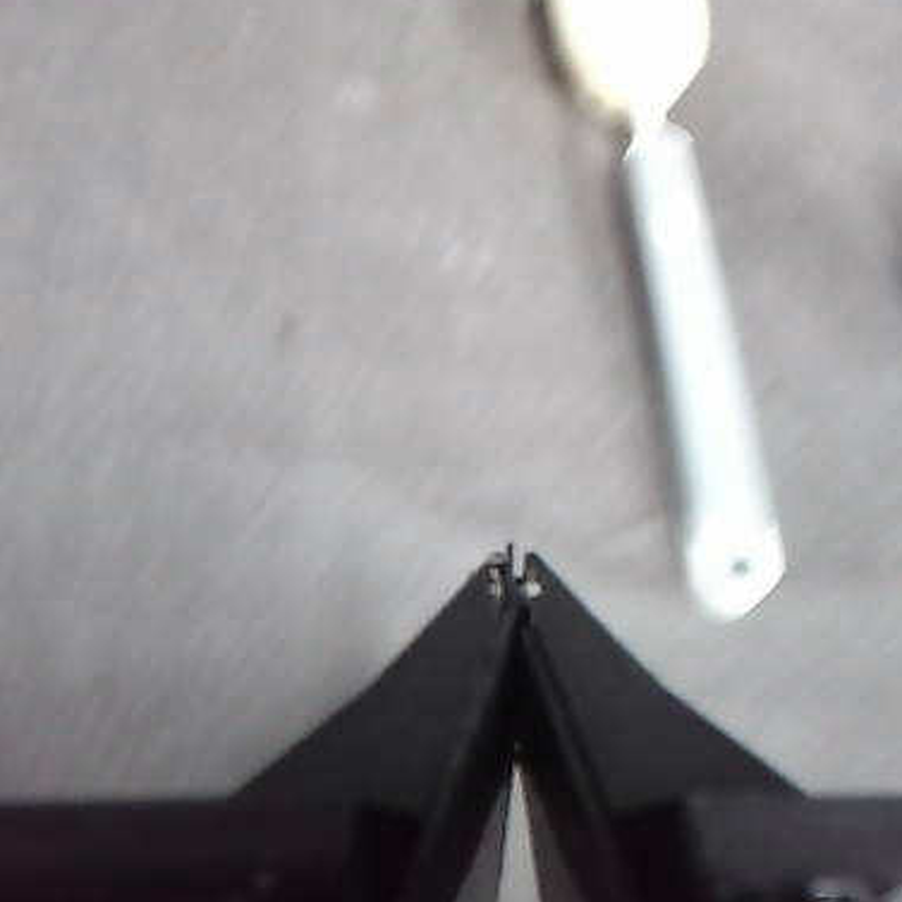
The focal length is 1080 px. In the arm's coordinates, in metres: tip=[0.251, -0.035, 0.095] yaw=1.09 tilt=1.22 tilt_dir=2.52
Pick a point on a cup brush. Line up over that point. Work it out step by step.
Cup brush: at (666, 226)
Where the gripper would land: (344, 867)
Error right in the image ≈ 0.069 m
Error up in the image ≈ 0.186 m
Image right, in the arm's axes = (cos(yaw), sin(yaw)) = (cos(1.09), sin(1.09)) = (0.462, 0.887)
Image up, in the arm's axes = (-sin(yaw), cos(yaw)) = (-0.887, 0.462)
Move = error right · image right + error up · image up = 0.069 · (0.462, 0.887) + 0.186 · (-0.887, 0.462) = (-0.133, 0.147) m
New position = tip + move = (0.251, -0.035) + (-0.133, 0.147) = (0.118, 0.112) m
Distance to move = √((-0.133)² + 0.147²) = 0.198 m
Lined up before the move (within 0.02 m)? 0.198 ≥ 0.02, so no
